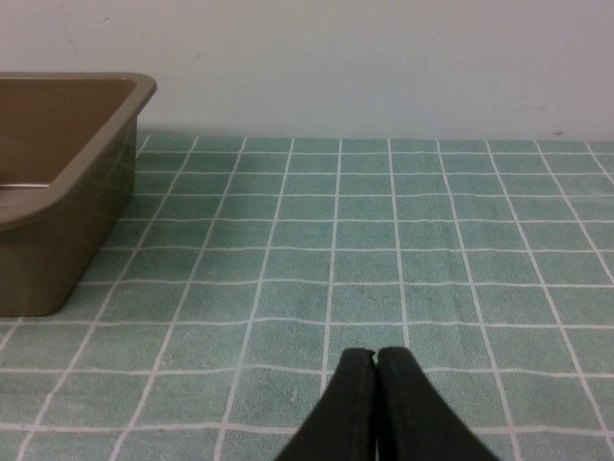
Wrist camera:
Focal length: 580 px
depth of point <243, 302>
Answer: 38.0 cm
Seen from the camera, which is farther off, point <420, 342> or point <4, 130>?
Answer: point <4, 130>
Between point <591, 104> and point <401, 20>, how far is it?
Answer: 20.8 cm
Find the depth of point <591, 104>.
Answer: 55.8 cm
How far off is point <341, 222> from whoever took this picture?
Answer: 45.9 cm
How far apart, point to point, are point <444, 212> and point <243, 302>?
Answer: 18.6 cm
